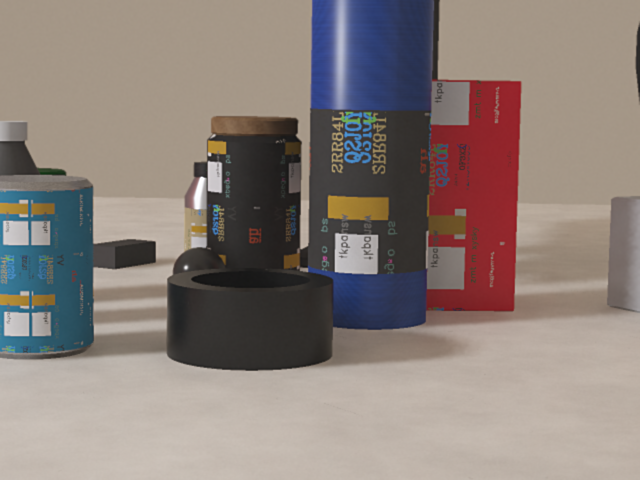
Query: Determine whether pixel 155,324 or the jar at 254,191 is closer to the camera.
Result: pixel 155,324
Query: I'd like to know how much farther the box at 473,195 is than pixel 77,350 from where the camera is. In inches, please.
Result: 7in
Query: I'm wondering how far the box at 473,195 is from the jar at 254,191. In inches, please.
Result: 7in
